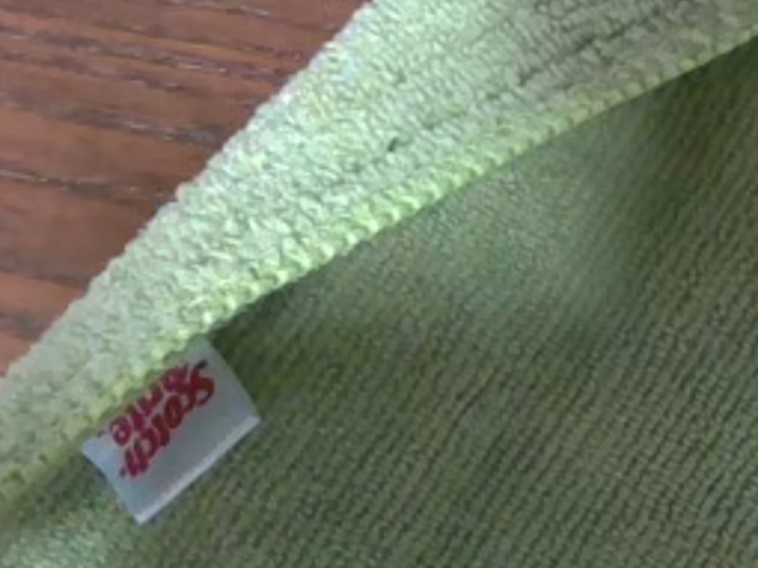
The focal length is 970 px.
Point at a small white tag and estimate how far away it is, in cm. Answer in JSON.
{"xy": [191, 417], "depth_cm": 12.5}
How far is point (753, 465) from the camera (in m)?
0.13
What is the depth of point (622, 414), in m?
0.13
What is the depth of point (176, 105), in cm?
13.4
